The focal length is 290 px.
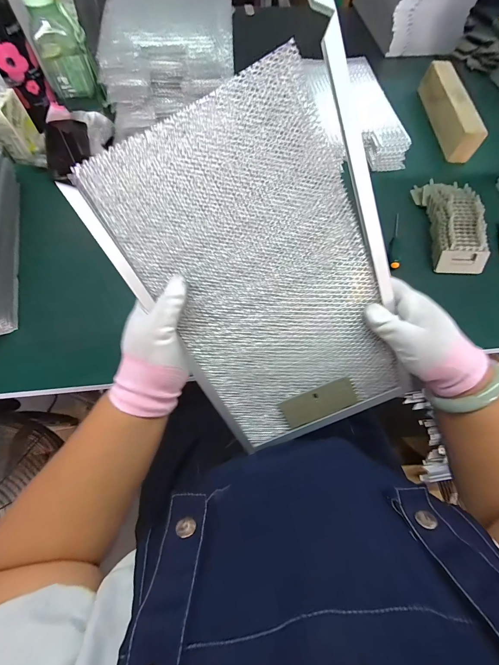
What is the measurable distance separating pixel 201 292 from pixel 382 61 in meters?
1.062

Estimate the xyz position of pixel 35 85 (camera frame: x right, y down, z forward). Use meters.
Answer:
(-0.415, -0.479, 0.573)

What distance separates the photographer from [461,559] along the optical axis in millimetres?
185

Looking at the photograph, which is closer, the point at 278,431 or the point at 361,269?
the point at 361,269

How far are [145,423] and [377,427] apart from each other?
15.65 inches

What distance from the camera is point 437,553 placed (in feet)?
0.629

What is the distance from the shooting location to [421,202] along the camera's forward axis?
0.590 meters

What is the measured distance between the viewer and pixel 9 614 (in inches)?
7.15

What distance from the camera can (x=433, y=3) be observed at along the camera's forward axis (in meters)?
0.737

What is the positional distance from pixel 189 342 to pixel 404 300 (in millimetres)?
216

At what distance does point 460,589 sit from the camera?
170 millimetres

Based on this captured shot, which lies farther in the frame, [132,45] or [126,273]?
[132,45]

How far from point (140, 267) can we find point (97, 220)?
5.0 centimetres

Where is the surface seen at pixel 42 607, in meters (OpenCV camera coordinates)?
(-0.131, 0.175, 0.188)

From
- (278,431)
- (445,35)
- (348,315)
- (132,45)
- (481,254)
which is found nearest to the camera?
(348,315)

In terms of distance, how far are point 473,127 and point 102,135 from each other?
0.767 meters

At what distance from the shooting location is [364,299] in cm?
28.9

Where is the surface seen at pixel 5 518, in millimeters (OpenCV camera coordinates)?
(-213, 163, 259)

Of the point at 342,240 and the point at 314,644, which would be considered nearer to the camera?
the point at 314,644

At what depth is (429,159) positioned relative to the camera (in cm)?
68.5

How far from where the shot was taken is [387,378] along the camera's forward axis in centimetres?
32.8

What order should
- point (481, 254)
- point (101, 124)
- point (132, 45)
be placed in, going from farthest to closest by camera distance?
point (101, 124)
point (481, 254)
point (132, 45)

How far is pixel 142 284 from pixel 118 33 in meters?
0.481
